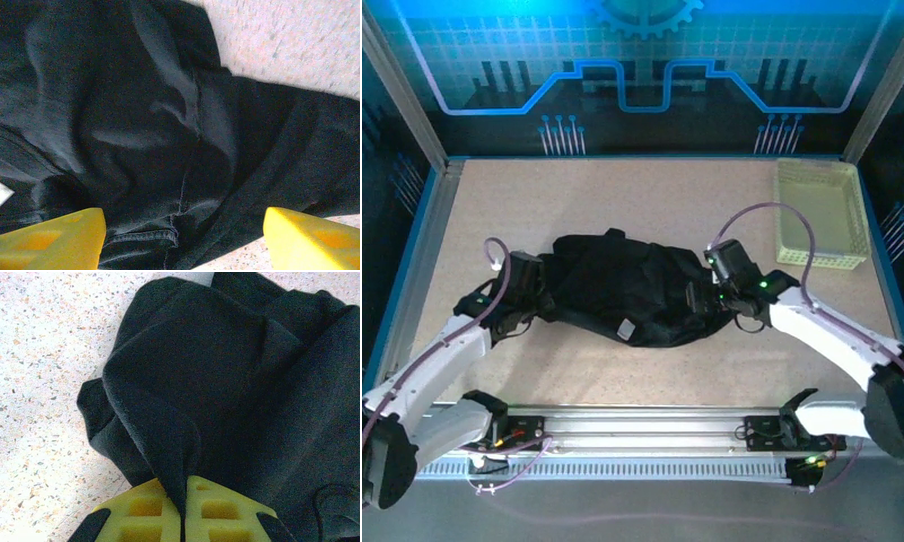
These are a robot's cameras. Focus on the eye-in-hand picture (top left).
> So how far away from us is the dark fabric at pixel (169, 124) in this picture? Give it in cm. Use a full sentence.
The camera is separated from the dark fabric at pixel (169, 124) by 19.2 cm.
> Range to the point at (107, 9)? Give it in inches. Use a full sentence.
From where the picture was taken, the point at (107, 9) is about 7.7 in away.
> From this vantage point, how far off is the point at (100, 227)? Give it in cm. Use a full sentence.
The camera sees the point at (100, 227) at a depth of 9.0 cm.
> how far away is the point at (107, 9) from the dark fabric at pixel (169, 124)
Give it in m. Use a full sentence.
The vector from the dark fabric at pixel (169, 124) to the point at (107, 9) has a length of 0.117 m.
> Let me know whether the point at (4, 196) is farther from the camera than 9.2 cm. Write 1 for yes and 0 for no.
1
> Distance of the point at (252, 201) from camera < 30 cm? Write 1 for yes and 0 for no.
1
